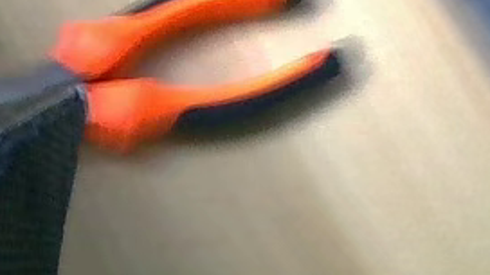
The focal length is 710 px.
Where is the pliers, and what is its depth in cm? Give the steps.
Position in the image: (134, 112)
Endpoints: (92, 20), (135, 146)
Apparent size = √((135 − 92)² + (146 − 20)²) = 133 px
True size ≈ 4.3 cm
Depth = focal length × true size ÷ apparent size = 710 × 4.3 ÷ 133 = 23.0 cm
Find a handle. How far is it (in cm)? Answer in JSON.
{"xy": [98, 49], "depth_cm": 22.5}
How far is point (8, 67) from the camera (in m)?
0.229
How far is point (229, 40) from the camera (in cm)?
26.0
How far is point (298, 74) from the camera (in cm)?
24.8
